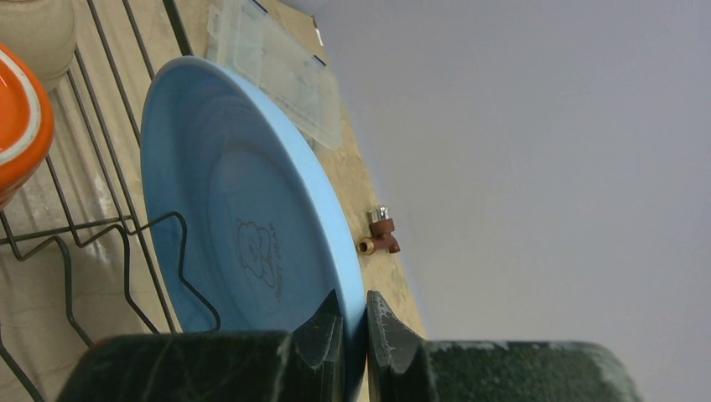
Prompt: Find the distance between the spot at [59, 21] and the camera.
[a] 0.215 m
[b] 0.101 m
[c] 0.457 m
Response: [a]

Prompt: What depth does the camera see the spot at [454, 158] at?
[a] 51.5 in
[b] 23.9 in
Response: [b]

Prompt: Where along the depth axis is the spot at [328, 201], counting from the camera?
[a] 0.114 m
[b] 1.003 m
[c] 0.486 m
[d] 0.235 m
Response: [a]

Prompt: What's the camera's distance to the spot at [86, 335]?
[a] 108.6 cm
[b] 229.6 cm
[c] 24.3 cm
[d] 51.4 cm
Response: [c]

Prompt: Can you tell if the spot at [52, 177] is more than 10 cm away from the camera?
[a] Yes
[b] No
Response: [a]

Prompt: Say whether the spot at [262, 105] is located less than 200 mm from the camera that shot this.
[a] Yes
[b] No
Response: [a]

